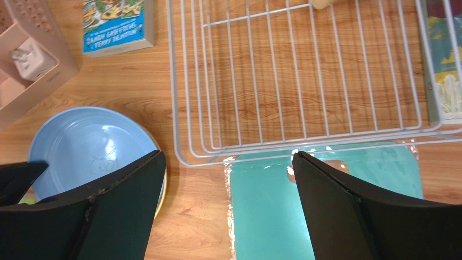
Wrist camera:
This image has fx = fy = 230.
Prompt: I need to know whether the light blue plate located at <90, 140> is less than 20 centimeters from the hand's fingertips.
Response: no

Prompt: How far should the hand move laterally to line up with the white plug adapter in centimeters? A rough figure will do. Digits only. Use signs: + is right.
Response: -32

Prompt: Looking at the gripper, is the teal cutting board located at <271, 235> off to its left or its right?
Response: right

Prompt: What's the depth of the white plug adapter in this frame in centimeters? A rough figure will do. Digits only.
Response: 38

